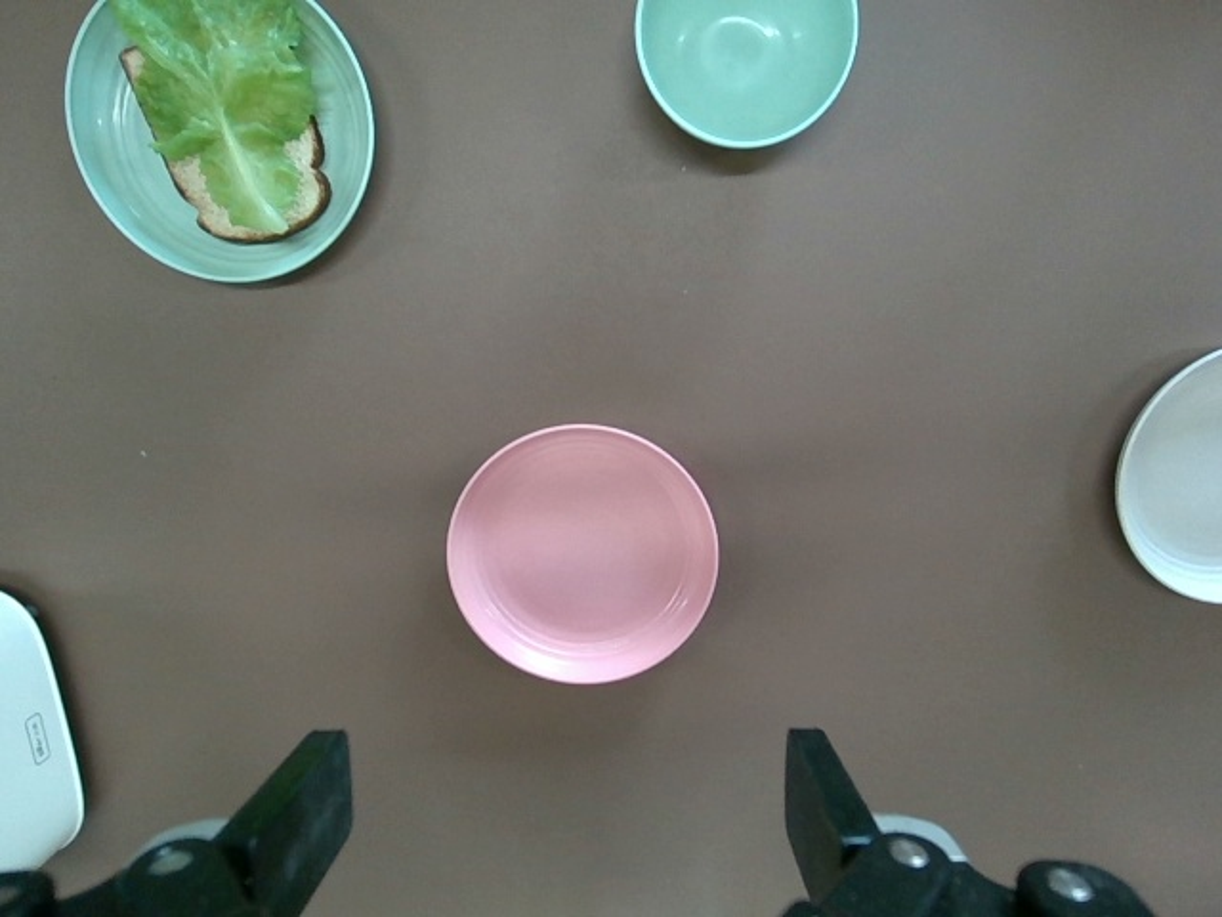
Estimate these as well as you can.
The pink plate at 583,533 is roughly 19.7 cm across.
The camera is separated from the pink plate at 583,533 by 55.8 cm.
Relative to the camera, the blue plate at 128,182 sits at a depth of 49.7 cm.
